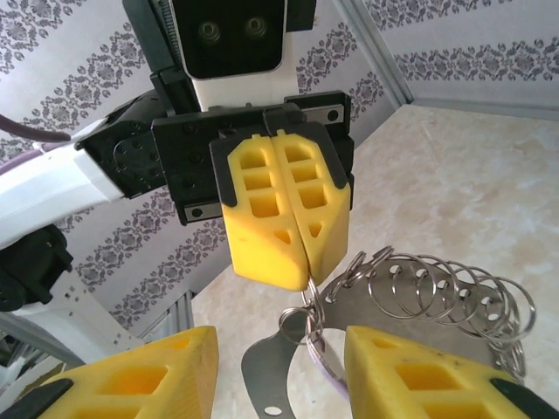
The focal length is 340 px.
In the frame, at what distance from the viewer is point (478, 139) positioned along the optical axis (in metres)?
0.580

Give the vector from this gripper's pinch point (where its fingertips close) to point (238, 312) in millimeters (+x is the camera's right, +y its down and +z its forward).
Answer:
(-83, 162, 587)

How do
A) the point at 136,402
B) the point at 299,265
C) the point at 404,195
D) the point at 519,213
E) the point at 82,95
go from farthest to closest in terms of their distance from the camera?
the point at 82,95, the point at 404,195, the point at 519,213, the point at 299,265, the point at 136,402

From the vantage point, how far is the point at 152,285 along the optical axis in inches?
33.22

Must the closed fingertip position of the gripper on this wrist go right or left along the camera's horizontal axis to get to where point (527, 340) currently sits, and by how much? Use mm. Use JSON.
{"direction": "right", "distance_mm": 248}

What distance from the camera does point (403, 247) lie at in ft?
1.723

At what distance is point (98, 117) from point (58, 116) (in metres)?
0.070

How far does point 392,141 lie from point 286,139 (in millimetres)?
655

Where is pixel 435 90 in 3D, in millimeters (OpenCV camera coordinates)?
(343, -271, 753)

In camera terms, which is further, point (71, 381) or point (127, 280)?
point (127, 280)

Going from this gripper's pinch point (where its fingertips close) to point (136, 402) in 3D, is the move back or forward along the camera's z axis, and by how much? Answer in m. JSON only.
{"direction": "back", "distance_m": 0.035}

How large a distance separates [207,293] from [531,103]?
2.426 feet

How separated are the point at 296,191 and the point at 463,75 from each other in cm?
67.7

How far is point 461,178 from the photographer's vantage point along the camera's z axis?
1.787ft

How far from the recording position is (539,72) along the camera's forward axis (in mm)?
519

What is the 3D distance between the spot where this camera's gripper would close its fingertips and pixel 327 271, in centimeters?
4.1

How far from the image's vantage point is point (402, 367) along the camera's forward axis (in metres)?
0.070

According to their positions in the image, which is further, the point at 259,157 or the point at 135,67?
the point at 135,67

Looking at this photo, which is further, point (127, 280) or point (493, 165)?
point (127, 280)

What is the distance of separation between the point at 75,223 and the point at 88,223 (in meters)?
0.025

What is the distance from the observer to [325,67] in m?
0.790

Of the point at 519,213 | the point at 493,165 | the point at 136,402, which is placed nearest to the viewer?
the point at 136,402

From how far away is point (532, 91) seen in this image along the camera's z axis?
0.551m

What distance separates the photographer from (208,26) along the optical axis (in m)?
0.130

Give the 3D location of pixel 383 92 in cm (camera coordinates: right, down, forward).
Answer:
(26.0, -30.3, 85.6)

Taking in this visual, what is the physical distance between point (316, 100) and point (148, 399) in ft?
0.513

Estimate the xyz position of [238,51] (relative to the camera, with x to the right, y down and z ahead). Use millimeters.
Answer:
(-17, -67, 141)
